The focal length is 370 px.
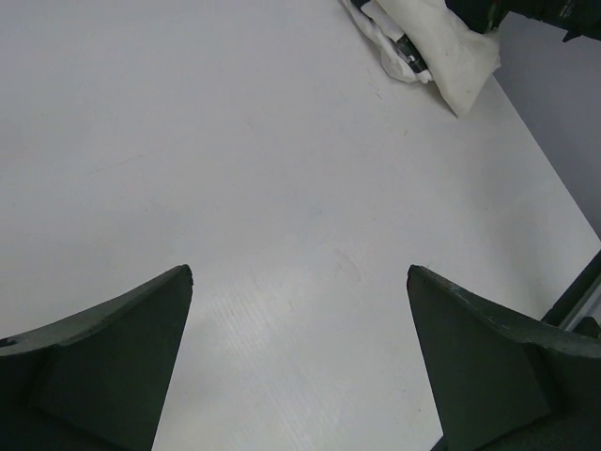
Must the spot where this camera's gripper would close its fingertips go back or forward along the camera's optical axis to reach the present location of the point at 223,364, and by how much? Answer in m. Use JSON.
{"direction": "forward", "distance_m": 0.210}

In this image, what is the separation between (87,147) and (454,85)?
518 millimetres

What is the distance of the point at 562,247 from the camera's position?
625 mm

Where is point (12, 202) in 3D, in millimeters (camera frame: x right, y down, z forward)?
(-261, -26, 328)

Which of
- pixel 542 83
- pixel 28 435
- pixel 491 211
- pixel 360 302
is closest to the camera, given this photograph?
pixel 28 435

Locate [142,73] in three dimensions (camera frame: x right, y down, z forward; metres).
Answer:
(-0.182, -0.178, 0.414)

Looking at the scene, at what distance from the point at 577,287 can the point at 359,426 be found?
0.472m

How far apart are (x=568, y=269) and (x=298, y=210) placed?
49.5 centimetres

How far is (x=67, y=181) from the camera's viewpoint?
350mm

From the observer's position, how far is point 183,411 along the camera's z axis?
0.334 metres

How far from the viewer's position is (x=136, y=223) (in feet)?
1.197

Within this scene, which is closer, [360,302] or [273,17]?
[360,302]

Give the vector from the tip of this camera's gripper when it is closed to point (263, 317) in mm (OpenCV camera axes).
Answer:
(-40, 73, 239)

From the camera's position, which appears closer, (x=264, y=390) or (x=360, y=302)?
(x=264, y=390)

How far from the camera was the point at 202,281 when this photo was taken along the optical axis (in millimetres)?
374

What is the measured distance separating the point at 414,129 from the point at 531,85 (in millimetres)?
296

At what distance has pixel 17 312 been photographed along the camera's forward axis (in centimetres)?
30.6

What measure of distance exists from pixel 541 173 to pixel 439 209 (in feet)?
0.912

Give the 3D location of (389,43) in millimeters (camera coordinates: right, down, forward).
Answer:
(133, -288, 562)

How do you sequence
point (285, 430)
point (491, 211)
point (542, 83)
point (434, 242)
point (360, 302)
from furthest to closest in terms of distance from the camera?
1. point (542, 83)
2. point (491, 211)
3. point (434, 242)
4. point (360, 302)
5. point (285, 430)

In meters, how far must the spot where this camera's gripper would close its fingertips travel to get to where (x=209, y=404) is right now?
0.258

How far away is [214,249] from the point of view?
1.274 feet

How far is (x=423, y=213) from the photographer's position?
52.1cm

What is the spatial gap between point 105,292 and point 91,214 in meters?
0.077

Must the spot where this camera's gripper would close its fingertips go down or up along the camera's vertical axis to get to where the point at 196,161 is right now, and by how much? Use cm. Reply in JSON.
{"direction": "up", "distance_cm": 9.5}

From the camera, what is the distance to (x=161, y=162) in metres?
0.392

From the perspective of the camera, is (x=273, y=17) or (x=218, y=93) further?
(x=273, y=17)
